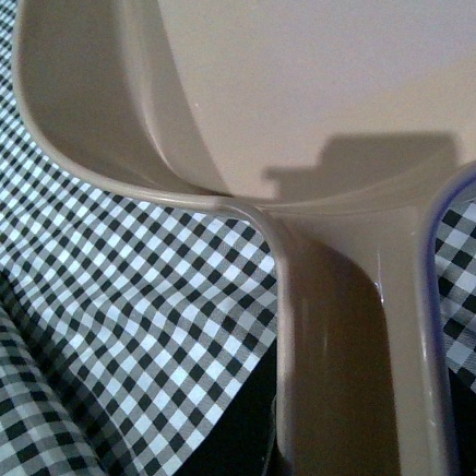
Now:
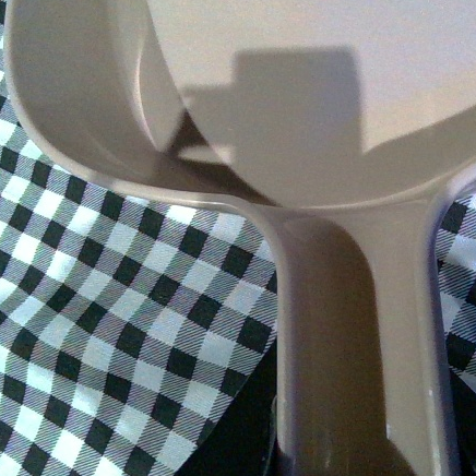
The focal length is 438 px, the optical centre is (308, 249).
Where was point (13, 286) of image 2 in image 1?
[256, 285]
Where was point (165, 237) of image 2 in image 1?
hidden
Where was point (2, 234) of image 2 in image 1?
[253, 254]
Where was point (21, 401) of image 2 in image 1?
[251, 349]
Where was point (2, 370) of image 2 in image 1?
[245, 329]
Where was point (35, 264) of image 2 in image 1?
[271, 275]
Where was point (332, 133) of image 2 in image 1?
[465, 237]
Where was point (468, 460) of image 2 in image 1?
on the gripper
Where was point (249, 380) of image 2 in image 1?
on the gripper
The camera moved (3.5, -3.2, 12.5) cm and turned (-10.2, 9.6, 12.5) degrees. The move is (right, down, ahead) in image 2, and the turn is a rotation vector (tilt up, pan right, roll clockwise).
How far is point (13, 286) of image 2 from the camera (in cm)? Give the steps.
In image 1: (256, 285)
Lens distortion: small
With the camera's turn undone = (256, 285) rotated by (10.2, -9.6, -12.5) degrees = (181, 226)
Parallax in x = 181 − 13 = 168 px
Pixels from centre = 181 − 308 = -127 px
Depth = (focal length × move right − pixels from centre × move ahead) ÷ parallax = (438 × 3.5 − (-127) × 12.5) ÷ 168 = (1533 − (-1587.5)) ÷ 168 = 3120.5 ÷ 168 = 18.6 cm
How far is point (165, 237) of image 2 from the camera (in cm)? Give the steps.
In image 1: hidden, so can't triangulate
Depth ≈ 16.9 cm
